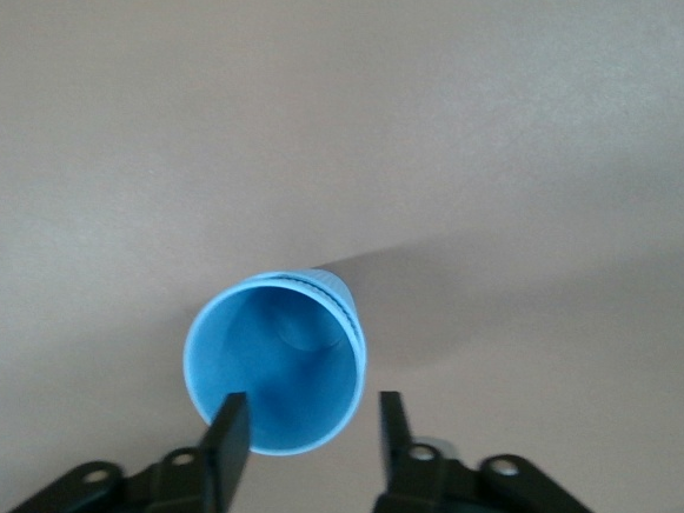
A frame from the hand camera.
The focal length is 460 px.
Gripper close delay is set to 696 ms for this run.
So how far away from us is the spot at 371,192 in this picture? Use cm.
31.4
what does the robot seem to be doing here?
It looks like the open gripper is lining up to grab the cup, or has just let go of it.
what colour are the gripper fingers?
The gripper fingers are black.
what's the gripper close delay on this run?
696 ms
Please compare the cup at 272,371 and the spot at 220,331 and say which is nearer to the camera.
spot at 220,331
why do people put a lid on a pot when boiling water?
A lid keeps the heat in, so the water boils faster.
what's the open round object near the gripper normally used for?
It's a cup, normally used for holding drinks.
